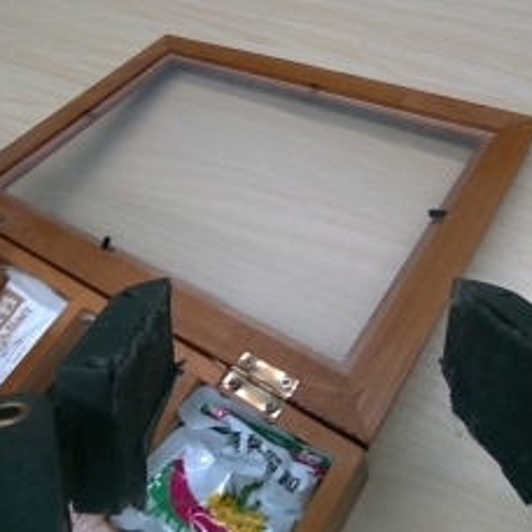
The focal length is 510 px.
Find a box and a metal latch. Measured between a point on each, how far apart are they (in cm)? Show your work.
Box: at (271, 180), depth ≈ 29.2 cm
Metal latch: at (260, 383), depth ≈ 17.8 cm
Gap in the image plane ≈ 9.3 cm
Depth gap = 29.2 - 17.8 = 11.4 cm
Total distance = √(gap in the image plane² + depth gap²) = √(9.3² + 11.4²) = 14.7 cm
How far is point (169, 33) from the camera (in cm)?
36.1
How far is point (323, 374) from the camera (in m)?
0.179
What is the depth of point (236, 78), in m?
0.337
